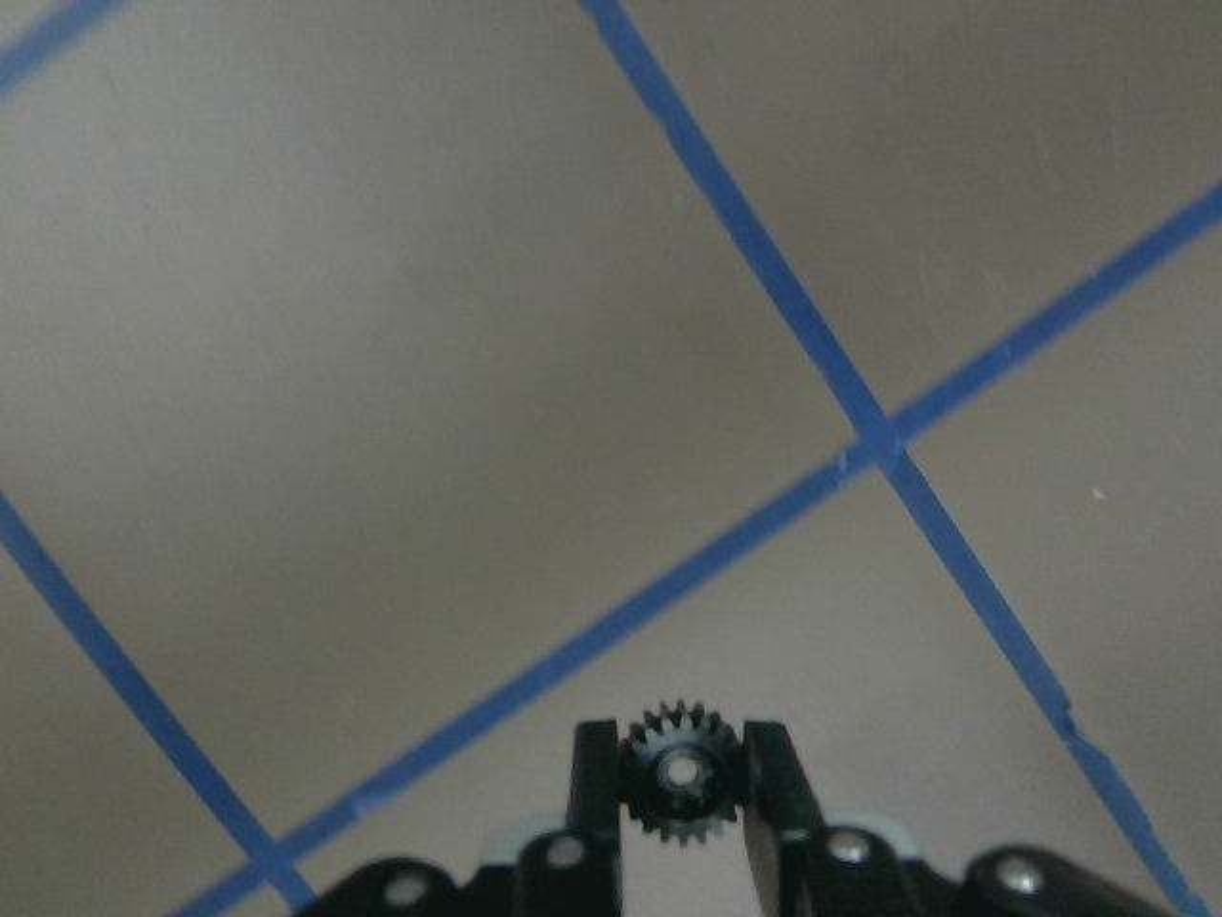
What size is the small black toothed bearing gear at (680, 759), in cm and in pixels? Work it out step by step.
Actual span ~ 2.3 cm
Opposite edges: (680, 702), (680, 841)
Span in the image = 841 - 702 = 139 px
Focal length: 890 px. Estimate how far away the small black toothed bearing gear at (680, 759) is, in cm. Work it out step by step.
Distance from the camera = focal length * actual span / span in the image = 890 * 2.3 / 139 = 14.7 cm
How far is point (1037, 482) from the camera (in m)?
0.283
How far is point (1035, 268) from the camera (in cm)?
27.5
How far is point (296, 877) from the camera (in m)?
0.295
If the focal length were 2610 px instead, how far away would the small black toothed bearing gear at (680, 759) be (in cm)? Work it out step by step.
Distance from the camera = focal length * actual span / span in the image = 2610 * 2.3 / 139 = 43.2 cm
